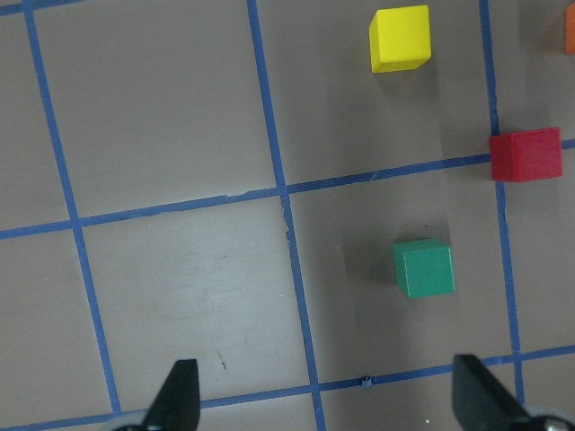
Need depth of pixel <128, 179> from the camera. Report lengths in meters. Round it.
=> Roughly 0.47 meters from the viewpoint.
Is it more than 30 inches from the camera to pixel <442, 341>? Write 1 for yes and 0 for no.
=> 0
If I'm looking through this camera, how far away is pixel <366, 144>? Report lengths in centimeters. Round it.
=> I'd estimate 46 centimeters.
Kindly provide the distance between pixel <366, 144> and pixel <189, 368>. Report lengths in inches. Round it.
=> 14 inches
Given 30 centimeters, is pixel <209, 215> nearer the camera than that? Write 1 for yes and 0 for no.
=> 0
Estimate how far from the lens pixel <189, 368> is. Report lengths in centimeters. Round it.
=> It's 14 centimeters away.
